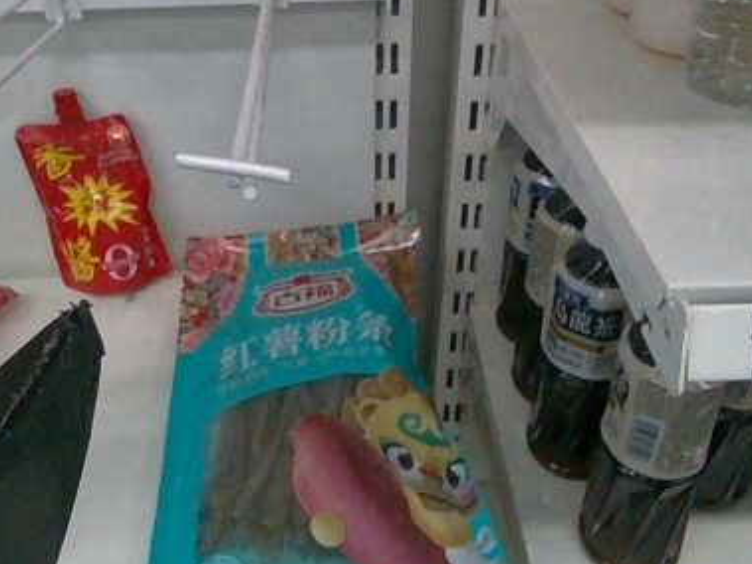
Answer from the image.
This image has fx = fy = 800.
Which has more distance from the camera: the teal noodle packet seen at (320, 495) or the red pouch seen at (86, 167)?
(A) the teal noodle packet (B) the red pouch
Answer: (B)
How wide should I open the fingers to get around the red pouch seen at (86, 167)?
(A) 297 millimeters (B) 196 millimeters (C) 129 millimeters (D) 85 millimeters
Answer: (D)
